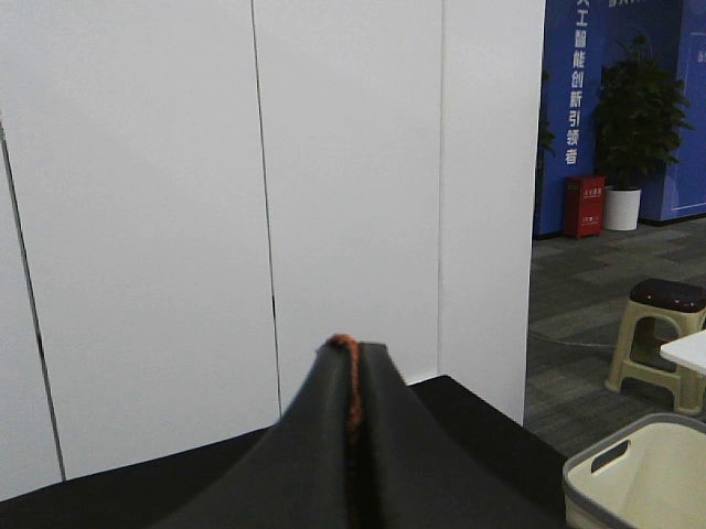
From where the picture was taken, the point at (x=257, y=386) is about 1.15 m away.
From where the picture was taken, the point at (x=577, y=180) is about 6.20 m away.
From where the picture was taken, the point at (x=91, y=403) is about 1.00 m away.
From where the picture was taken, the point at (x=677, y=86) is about 6.11 m away.
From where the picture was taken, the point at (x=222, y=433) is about 1.14 m away.
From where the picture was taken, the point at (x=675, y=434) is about 0.78 m away.
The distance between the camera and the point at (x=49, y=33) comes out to 0.86 m.
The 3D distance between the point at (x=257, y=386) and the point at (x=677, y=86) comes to 6.59 m.
